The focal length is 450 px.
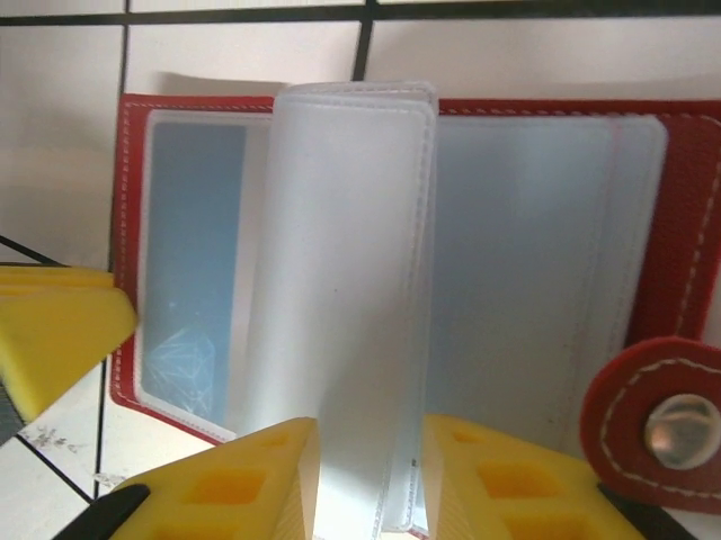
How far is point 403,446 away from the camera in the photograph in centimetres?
9.6

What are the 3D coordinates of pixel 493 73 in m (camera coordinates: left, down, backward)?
(-0.028, -0.043, -0.094)

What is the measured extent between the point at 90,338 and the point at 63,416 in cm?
10.4

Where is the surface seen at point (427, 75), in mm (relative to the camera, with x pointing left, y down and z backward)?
(-15, -45, -101)

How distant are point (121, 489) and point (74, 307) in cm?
8.3

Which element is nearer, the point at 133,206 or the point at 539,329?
the point at 539,329

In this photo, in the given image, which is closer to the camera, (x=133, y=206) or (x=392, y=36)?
(x=392, y=36)

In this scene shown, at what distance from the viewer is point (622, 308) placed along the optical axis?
8.5 cm

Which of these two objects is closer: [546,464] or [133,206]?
[546,464]

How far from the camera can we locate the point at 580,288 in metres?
0.089

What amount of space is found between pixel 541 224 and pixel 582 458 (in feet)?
0.155

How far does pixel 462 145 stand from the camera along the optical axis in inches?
3.87

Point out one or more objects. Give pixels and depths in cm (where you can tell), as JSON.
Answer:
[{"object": "upright clear plastic sleeve", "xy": [350, 282]}, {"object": "pale blue credit card", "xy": [197, 249], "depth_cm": 12.7}]

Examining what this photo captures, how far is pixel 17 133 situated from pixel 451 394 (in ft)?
0.733

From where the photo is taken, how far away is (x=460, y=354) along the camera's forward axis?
0.330 feet

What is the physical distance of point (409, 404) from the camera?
0.304 ft

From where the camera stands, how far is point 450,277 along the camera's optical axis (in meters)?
0.101

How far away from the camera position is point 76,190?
0.180m
